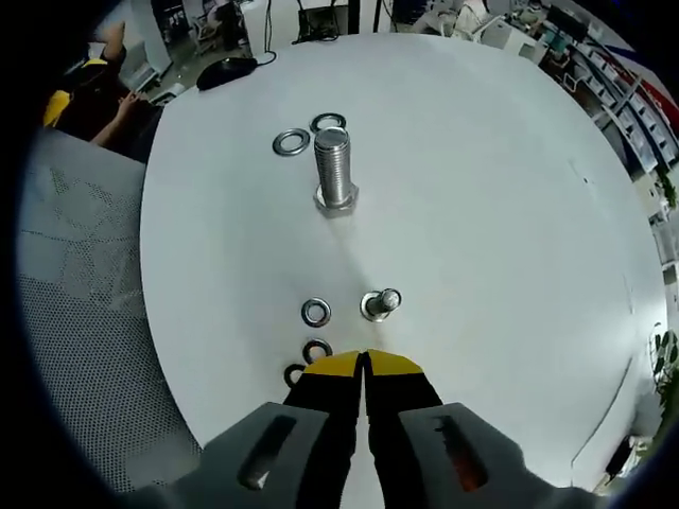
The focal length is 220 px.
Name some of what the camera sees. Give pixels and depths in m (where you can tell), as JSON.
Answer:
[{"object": "small threaded stud", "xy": [379, 303]}, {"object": "white table", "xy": [508, 212], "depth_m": 0.164}, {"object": "large bolt", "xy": [332, 170], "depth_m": 0.113}]

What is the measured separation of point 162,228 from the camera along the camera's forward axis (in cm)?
15.3

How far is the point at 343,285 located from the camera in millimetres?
142

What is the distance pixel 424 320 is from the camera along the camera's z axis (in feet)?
0.443

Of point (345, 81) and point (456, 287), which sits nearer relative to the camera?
point (456, 287)

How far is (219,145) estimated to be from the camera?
0.183 meters

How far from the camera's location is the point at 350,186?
13.6cm

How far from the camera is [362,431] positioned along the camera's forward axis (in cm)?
11.0

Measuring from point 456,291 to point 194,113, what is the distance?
37.4 centimetres

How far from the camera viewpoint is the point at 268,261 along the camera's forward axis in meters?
0.146

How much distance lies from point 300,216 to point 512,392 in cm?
21.5

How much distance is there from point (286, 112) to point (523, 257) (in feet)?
0.879

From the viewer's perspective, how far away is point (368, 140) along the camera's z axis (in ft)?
0.600

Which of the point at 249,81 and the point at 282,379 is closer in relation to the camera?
the point at 282,379

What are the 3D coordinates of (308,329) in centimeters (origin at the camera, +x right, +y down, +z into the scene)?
(-2.8, 4.7, 13.2)

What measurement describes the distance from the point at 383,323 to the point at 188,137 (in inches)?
11.64

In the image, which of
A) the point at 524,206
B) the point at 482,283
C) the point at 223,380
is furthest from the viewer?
the point at 524,206

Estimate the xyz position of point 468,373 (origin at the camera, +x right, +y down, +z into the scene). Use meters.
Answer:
(0.079, 0.082, 0.123)
